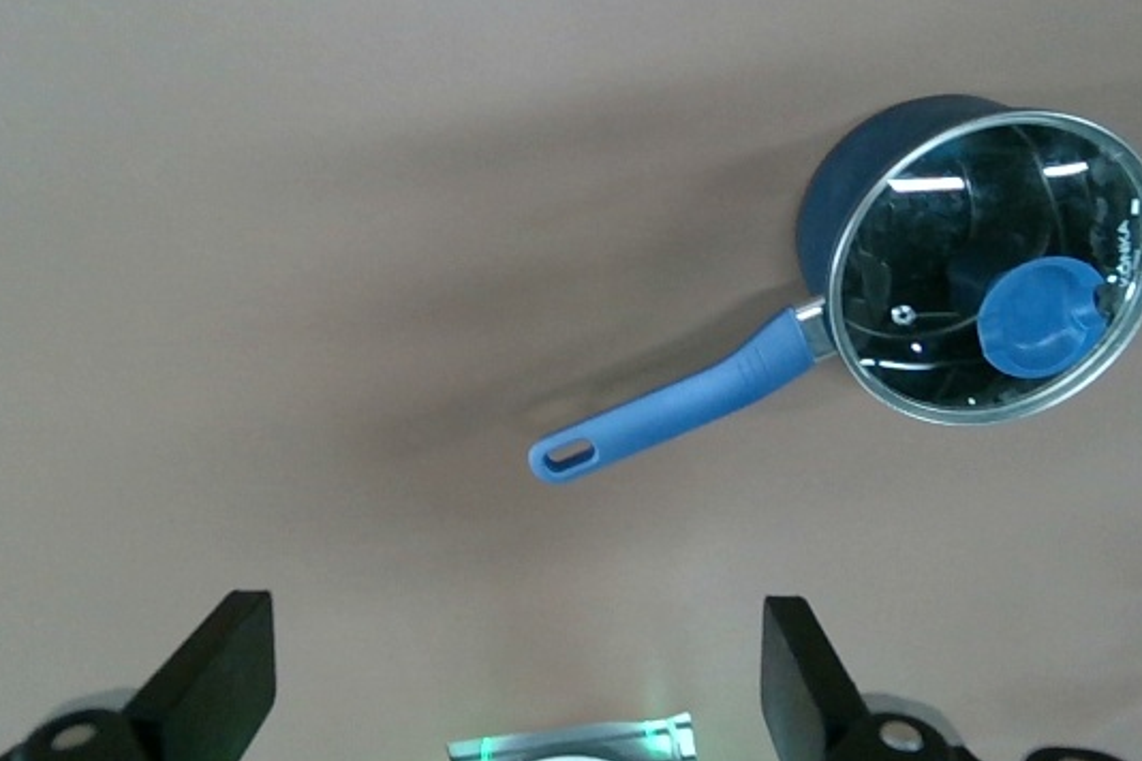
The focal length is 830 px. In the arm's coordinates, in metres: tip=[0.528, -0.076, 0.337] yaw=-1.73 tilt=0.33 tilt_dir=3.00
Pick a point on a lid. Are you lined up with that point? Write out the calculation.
Lid: at (997, 268)
Going straight down, the gripper lands at: (548, 162)
Gap right in the image ≈ 0.217 m
Gap up in the image ≈ -0.030 m
Image right, in the arm's axes = (cos(yaw), sin(yaw)) = (cos(-1.73), sin(-1.73)) = (-0.159, -0.987)
Image up, in the arm's axes = (-sin(yaw), cos(yaw)) = (0.987, -0.159)
Move = gap right × image right + gap up × image up = 0.217 × (-0.159, -0.987) + (-0.030) × (0.987, -0.159) = (-0.064, -0.209) m
New position = tip + move = (0.528, -0.076) + (-0.064, -0.209) = (0.464, -0.285) m
Length of the move = √((-0.064)² + (-0.209)²) = 0.219 m
Lined up (within 0.02 m)? 0.219 ≥ 0.02, so no
